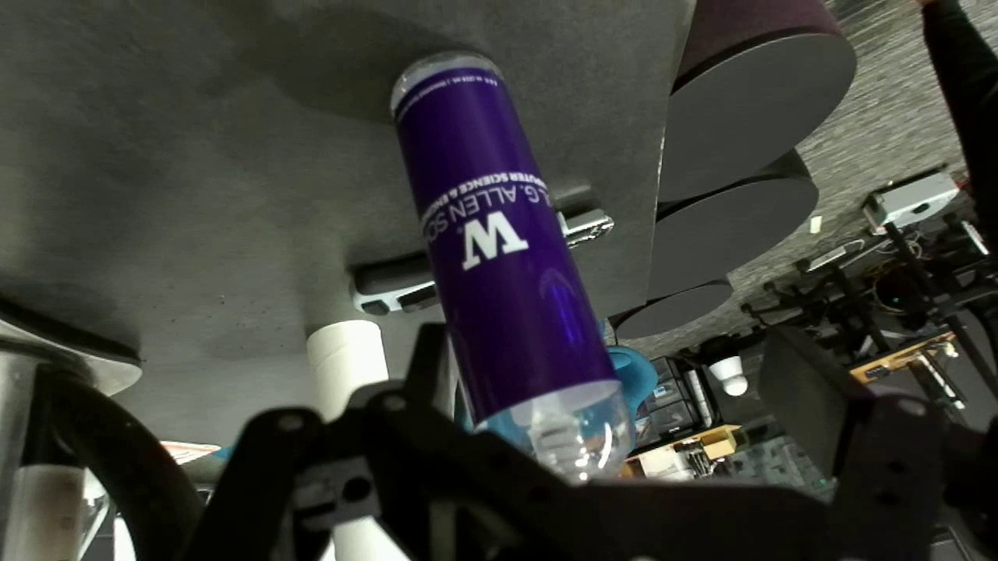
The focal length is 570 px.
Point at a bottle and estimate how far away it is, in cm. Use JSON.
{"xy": [539, 379], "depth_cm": 15.6}
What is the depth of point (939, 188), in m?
3.025
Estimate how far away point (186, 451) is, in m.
0.567
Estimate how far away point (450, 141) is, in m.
0.189
